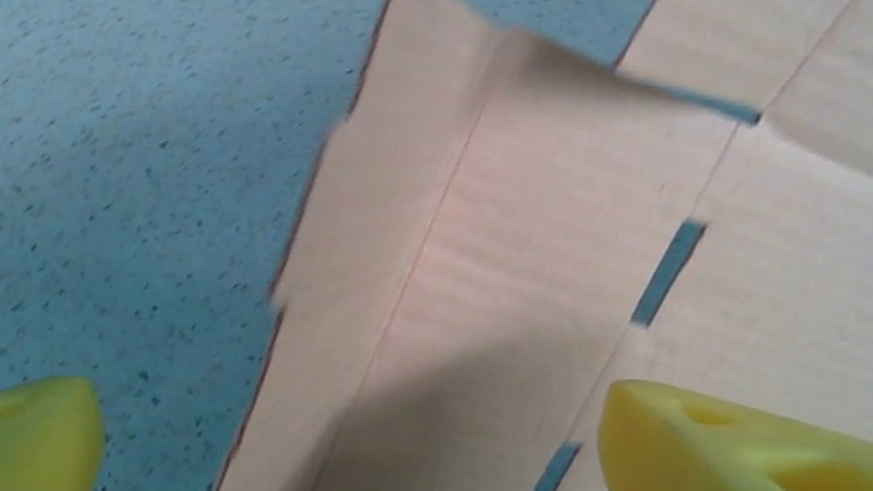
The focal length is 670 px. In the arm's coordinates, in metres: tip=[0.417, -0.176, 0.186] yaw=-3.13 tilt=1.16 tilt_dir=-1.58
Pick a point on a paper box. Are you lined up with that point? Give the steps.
Paper box: pixel (532, 228)
Spot straight below the gripper: (343, 456)
Offset right in the image ≈ 0.028 m
Offset up in the image ≈ 0.026 m
Image right, in the arm's axes = (cos(yaw), sin(yaw)) = (cos(-3.13), sin(-3.13)) = (-1.000, -0.012)
Image up, in the arm's axes = (-sin(yaw), cos(yaw)) = (0.012, -1.000)
Move = offset right × image right + offset up × image up = 0.028 × (-1.000, -0.012) + 0.026 × (0.012, -1.000) = (-0.028, -0.026) m
New position = tip + move = (0.417, -0.176) + (-0.028, -0.026) = (0.389, -0.202) m
Length of the move = √((-0.028)² + (-0.026)²) = 0.038 m
Lined up (within 0.02 m)? 0.038 ≥ 0.02, so no
